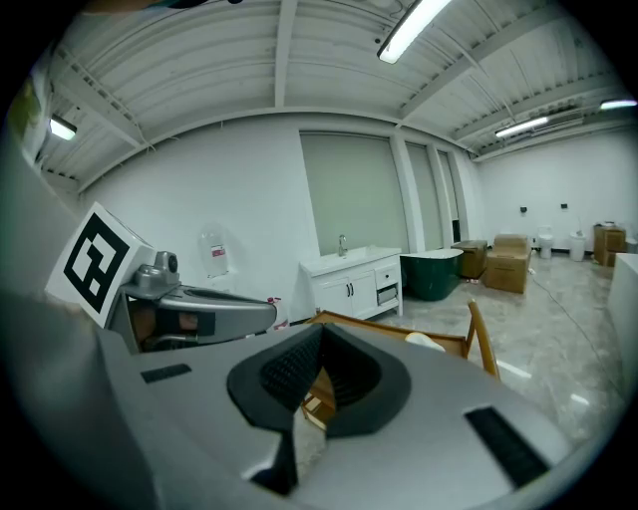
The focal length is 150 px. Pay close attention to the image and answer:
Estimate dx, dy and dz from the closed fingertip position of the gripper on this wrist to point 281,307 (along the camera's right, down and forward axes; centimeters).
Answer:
(-45.1, 56.8, 145.1)

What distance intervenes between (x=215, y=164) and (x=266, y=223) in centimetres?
95.3

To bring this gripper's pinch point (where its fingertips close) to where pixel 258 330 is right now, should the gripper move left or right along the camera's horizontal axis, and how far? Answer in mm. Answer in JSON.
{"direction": "left", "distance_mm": 48}

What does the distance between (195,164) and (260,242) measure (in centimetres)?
125.6

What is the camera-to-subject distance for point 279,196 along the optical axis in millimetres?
1604

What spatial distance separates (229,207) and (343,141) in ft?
5.86

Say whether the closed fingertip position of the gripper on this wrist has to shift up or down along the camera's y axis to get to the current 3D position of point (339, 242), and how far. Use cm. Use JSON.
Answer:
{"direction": "up", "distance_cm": 15.2}

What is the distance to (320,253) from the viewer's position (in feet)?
6.09

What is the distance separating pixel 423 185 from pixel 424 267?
1.73m

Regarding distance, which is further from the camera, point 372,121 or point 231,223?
point 372,121

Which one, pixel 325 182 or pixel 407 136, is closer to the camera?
pixel 325 182

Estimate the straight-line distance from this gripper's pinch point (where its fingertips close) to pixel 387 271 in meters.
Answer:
1.50

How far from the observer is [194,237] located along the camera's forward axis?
1346mm

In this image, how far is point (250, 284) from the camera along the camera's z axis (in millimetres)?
1538

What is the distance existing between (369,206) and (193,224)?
2.22m

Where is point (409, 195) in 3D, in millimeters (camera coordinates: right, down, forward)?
(1360, -877, 2105)

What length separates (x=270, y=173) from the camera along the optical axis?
1.56 meters

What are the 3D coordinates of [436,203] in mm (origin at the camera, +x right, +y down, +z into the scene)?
(2200, -924, 2446)

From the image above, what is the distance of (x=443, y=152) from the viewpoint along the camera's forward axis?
99.20 inches

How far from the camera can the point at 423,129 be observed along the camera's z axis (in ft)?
6.23

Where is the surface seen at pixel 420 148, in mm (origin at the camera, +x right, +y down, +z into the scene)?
(1917, -2024, 2315)

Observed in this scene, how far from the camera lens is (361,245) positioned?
201.8cm

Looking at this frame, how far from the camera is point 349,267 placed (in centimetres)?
133.4

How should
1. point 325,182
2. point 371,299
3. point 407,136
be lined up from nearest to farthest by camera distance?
1. point 371,299
2. point 325,182
3. point 407,136

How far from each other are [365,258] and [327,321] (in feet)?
2.72

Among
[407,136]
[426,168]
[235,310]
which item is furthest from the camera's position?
[426,168]

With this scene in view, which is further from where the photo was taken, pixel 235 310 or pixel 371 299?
pixel 371 299
